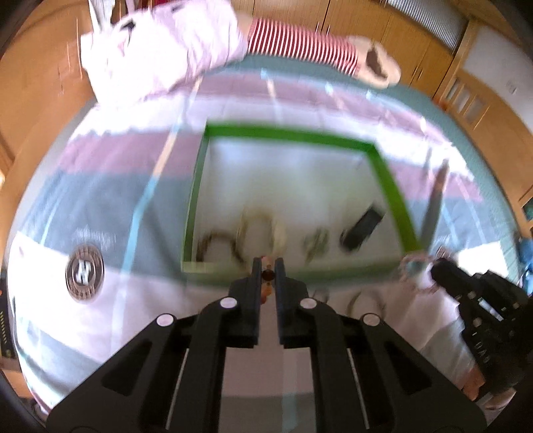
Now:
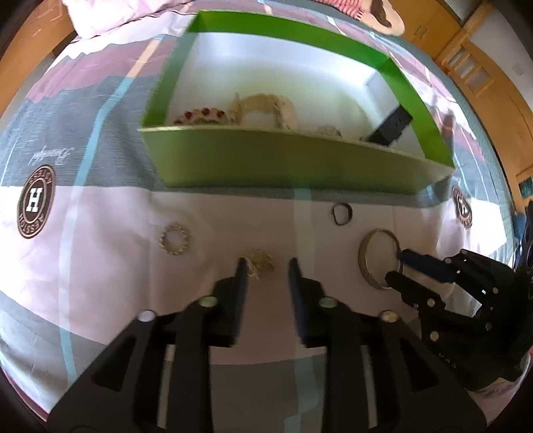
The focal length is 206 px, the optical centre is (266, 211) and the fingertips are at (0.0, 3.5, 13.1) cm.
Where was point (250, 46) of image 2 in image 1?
[253, 148]
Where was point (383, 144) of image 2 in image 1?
[357, 244]
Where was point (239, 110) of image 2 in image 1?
[244, 226]
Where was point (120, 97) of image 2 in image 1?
[150, 198]
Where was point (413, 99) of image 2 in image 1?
[390, 188]
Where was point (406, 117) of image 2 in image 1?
[377, 217]
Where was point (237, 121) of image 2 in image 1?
[243, 237]
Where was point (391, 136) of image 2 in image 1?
[364, 234]
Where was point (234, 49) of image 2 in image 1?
[240, 152]
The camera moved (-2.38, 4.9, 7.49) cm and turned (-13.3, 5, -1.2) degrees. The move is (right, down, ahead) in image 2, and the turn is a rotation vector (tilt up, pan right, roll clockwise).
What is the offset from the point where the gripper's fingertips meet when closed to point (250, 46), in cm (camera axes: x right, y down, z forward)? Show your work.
Same point in image 1: (253, 148)
Lens distortion: too large to triangulate
Depth by eye ≈ 20.1 cm
Right of the camera ≈ -2.1 cm
Down from the camera ≈ -21.4 cm
Offset = (right, down, depth) - fingertips = (-2.1, -21.4, 20.1) - (0.0, 3.5, 13.1) = (-2.1, -24.9, 7.0) cm
Between the fingers? no
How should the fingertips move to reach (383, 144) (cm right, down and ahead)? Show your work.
Same point in image 1: (357, 244)
Lens distortion: too large to triangulate
Depth by eye ≈ 17.4 cm
Right of the camera ≈ 11.8 cm
Down from the camera ≈ -6.8 cm
Offset = (right, down, depth) - fingertips = (11.8, -6.8, 17.4) - (0.0, 3.5, 13.1) = (11.8, -10.3, 4.3) cm
Between the fingers? no
